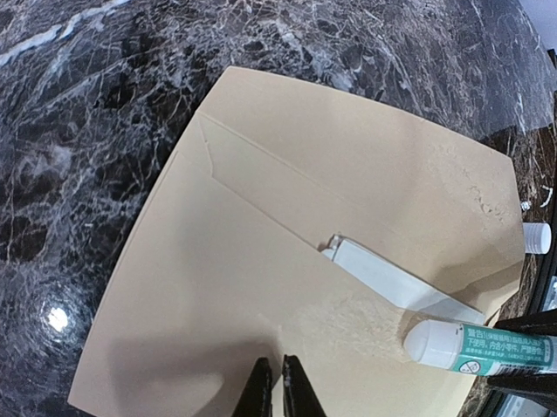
Q: Tell me: the letter located at [393, 283] or the kraft-brown envelope located at [252, 253], which is nearer the camera?
A: The kraft-brown envelope
Q: Tell me: the surface at [72, 308] or the surface at [368, 278], which is nearer the camera?
A: The surface at [72, 308]
Q: Tell me: the surface at [260, 111] or the surface at [78, 127], which is nearer the camera?
A: The surface at [78, 127]
Q: Tell me: the surface at [370, 288] or the surface at [247, 386], which is nearer the camera?
A: The surface at [247, 386]
